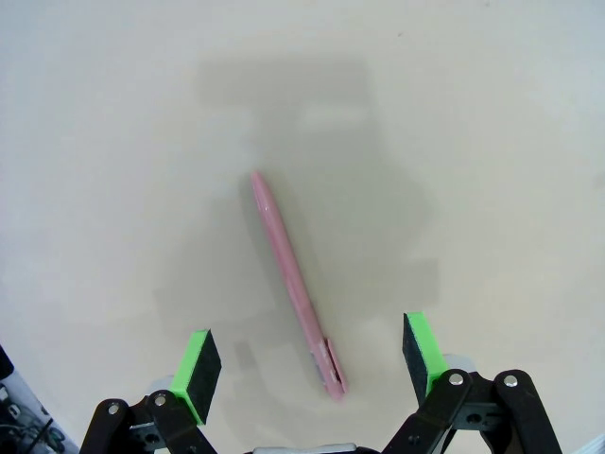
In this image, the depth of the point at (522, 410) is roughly 7.4 cm.
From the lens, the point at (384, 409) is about 20.4 cm away.
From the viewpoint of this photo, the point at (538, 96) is 14.6 cm away.
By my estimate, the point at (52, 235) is 17.1 cm from the camera.
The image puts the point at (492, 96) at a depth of 14.8 cm.
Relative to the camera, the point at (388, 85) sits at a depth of 14.9 cm.
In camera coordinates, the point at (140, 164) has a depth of 16.0 cm.
